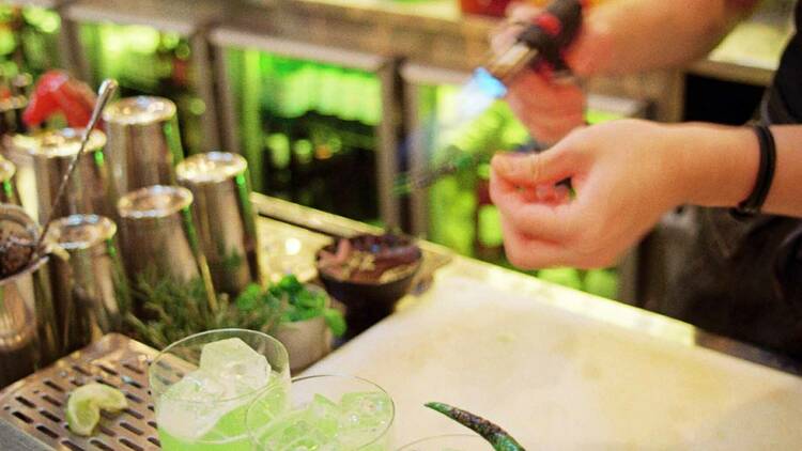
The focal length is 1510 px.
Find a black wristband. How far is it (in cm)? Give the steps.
Pixel: (761, 175)
Endpoints: (749, 217), (770, 129)
Apparent size = √((770 - 749)² + (217 - 129)²) = 90 px
Physical size ≈ 6.3 cm
Depth = focal length · physical size / apparent size = 1510 · 6.3 / 90 = 105.7 cm
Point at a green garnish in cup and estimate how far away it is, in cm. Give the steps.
Pixel: (293, 302)
Endpoints: (243, 291), (344, 319)
Apparent size = √((344 - 243)² + (319 - 291)²) = 105 px
Physical size ≈ 8.1 cm
Depth = focal length · physical size / apparent size = 1510 · 8.1 / 105 = 116.5 cm
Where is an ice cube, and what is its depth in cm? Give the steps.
Pixel: (235, 366)
Endpoints: (201, 350), (267, 380)
Apparent size = √((267 - 201)² + (380 - 350)²) = 72 px
Physical size ≈ 4.7 cm
Depth = focal length · physical size / apparent size = 1510 · 4.7 / 72 = 98.6 cm
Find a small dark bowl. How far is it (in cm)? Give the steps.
Pixel: (368, 293)
Endpoints: (345, 305), (422, 254)
Apparent size = √((422 - 345)² + (305 - 254)²) = 92 px
Physical size ≈ 7.3 cm
Depth = focal length · physical size / apparent size = 1510 · 7.3 / 92 = 119.8 cm
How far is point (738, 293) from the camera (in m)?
1.321
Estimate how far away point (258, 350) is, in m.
0.988
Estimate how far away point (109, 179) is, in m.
1.252
